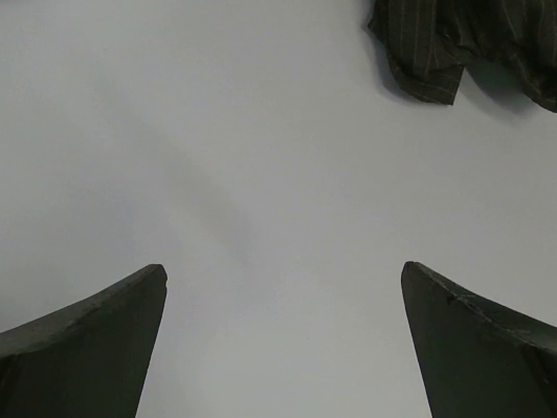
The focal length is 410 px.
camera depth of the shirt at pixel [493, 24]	12.5 inches
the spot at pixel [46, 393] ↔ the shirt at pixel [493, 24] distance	14.5 inches
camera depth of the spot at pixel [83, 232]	11.6 inches
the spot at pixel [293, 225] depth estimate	12.6 inches
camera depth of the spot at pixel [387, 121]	13.5 inches
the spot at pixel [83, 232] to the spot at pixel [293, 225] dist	6.1 inches
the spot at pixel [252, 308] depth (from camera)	12.2 inches
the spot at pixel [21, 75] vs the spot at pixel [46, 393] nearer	The spot at pixel [46, 393]
